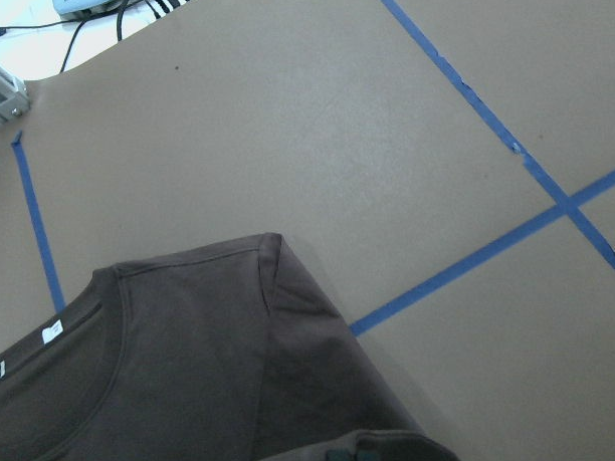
1. Could you estimate how far pixel (471, 209) is from the camera?
360 mm.
2. Which has the larger depth value, pixel (3, 331) or pixel (52, 44)?
Pixel (52, 44).
3. What's the extra depth of pixel (2, 158) beyond pixel (528, 55)?
89 mm.
4. What depth would a depth sensor at the camera report for pixel (186, 152)?
441 mm.
5. Estimate depth: pixel (240, 318).
368 mm.
6. How far is pixel (2, 158) from pixel (240, 318)?
327 mm.
